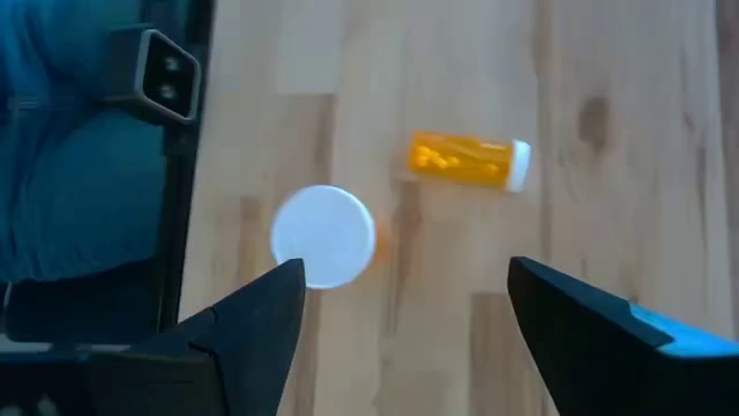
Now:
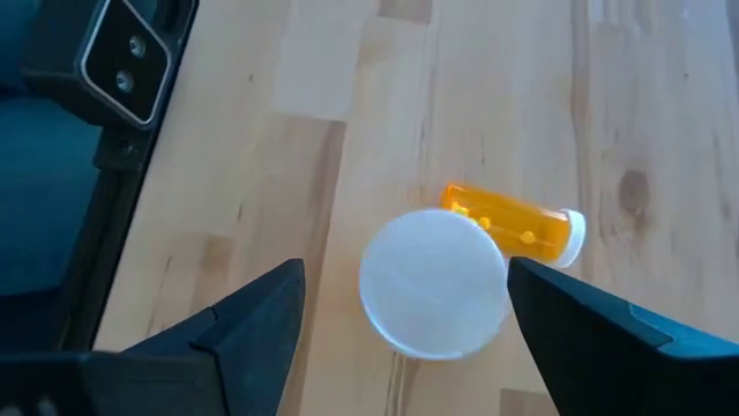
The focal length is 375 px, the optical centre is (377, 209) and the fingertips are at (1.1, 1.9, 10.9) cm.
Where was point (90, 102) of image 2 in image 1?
[149, 111]
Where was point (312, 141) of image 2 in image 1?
[311, 113]
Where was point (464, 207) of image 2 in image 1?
[431, 150]
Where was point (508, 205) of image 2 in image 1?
[465, 143]
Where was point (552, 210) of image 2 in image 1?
[502, 143]
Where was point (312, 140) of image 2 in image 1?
[311, 112]
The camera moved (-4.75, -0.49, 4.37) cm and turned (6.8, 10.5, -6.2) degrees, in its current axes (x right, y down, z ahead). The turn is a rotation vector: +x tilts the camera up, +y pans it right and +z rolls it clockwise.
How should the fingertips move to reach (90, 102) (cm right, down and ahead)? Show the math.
In image 1: (149, 111)
Lens distortion: small
Corrected for the turn = (149, 111) rotated by (-6.8, -10.5, 6.2) degrees = (63, 117)
Disparity in x = 63 - 90 = -27 px
Pixels from centre = 63 - 377 = -314 px
Depth = (focal length * move right - pixels from centre * move ahead) / disparity = (375 * (-4.75) - (-314) * 4.37) / (-27) = (-1781.25 - (-1372.18)) / (-27) = -409.07 / (-27) = 15.2 cm
Right of the camera ≈ -11.8 cm
Down from the camera ≈ -4.4 cm
From the fingertips = (right, down, depth) - fingertips = (-11.8, -4.4, 15.2) - (1.1, 1.9, 10.9) = (-12.9, -6.3, 4.3) cm
Between the fingers? no
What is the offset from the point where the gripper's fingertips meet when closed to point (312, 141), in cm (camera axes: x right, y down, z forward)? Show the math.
In image 1: (311, 113)
Lens distortion: small
Corrected for the turn = (311, 113) rotated by (-6.8, -10.5, 6.2) degrees = (248, 145)
Disparity in x = 248 - 312 = -64 px
Pixels from centre = 248 - 377 = -129 px
Depth = (focal length * move right - pixels from centre * move ahead) / disparity = (375 * (-4.75) - (-129) * 4.37) / (-64) = (-1781.25 - (-563.73)) / (-64) = -1217.52 / (-64) = 19.0 cm
Right of the camera = (x - centre x) * depth / focal length = (312 - 377) * 19.0 / 375 = -3.3 cm
Down from the camera = (y - centre y) * depth / focal length = (141 - 209) * 19.0 / 375 = -3.4 cm
From the fingertips = (right, down, depth) - fingertips = (-3.3, -3.4, 19.0) - (1.1, 1.9, 10.9) = (-4.4, -5.3, 8.1) cm
Between the fingers? no
